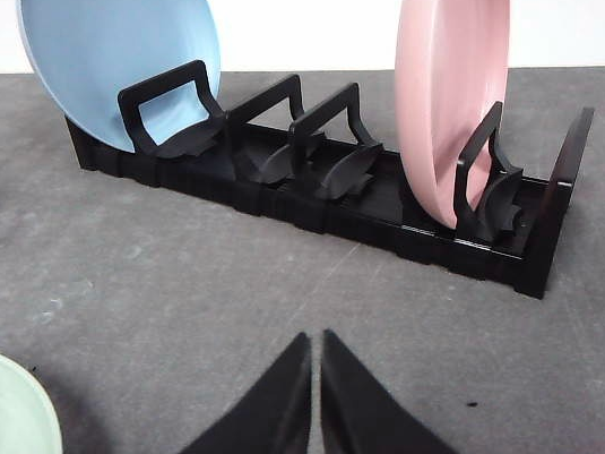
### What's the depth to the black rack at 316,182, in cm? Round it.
37 cm

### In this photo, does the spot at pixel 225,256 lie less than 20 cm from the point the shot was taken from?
No

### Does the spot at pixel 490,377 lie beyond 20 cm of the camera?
Yes

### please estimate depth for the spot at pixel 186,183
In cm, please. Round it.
42 cm

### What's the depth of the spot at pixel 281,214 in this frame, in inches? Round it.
15 in

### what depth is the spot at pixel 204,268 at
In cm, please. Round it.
34 cm

